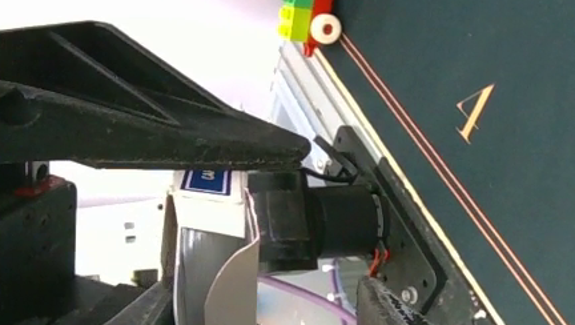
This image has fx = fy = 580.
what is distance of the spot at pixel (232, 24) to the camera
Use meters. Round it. Along the camera's viewing axis, the spot at pixel (232, 24) is 0.68 m out.
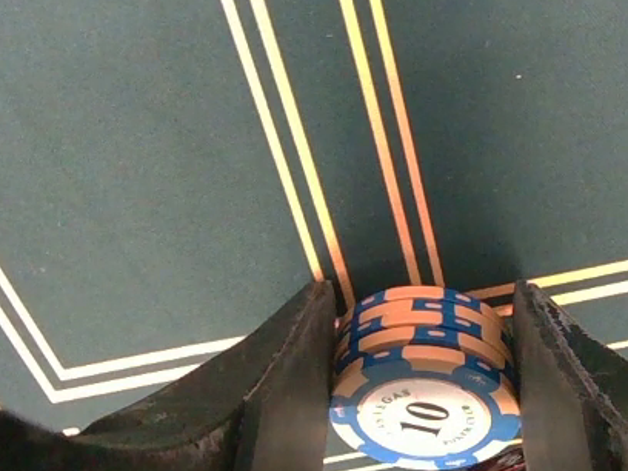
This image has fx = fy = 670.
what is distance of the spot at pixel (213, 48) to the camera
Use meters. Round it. Along the camera's viewing axis, the spot at pixel (213, 48) is 0.13 m out.
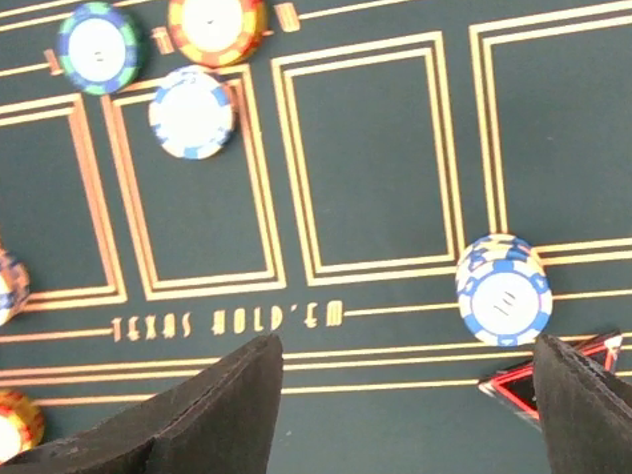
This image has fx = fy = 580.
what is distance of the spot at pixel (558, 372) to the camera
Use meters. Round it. Along the camera's viewing axis, the spot at pixel (558, 372) is 0.12 m out.
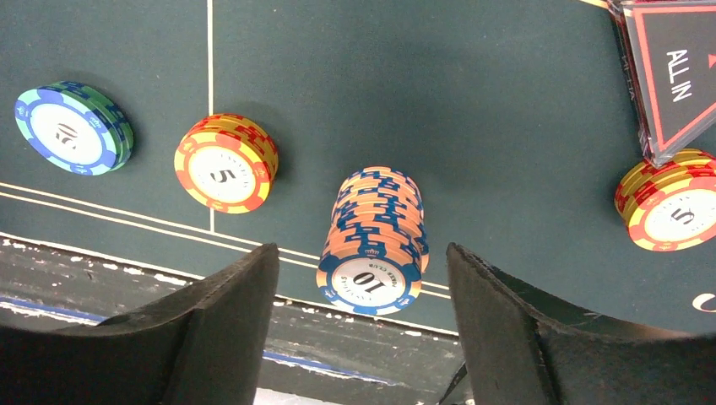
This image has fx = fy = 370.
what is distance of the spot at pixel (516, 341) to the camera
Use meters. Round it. Along the camera's viewing axis, the spot at pixel (516, 341) is 0.08 m out.
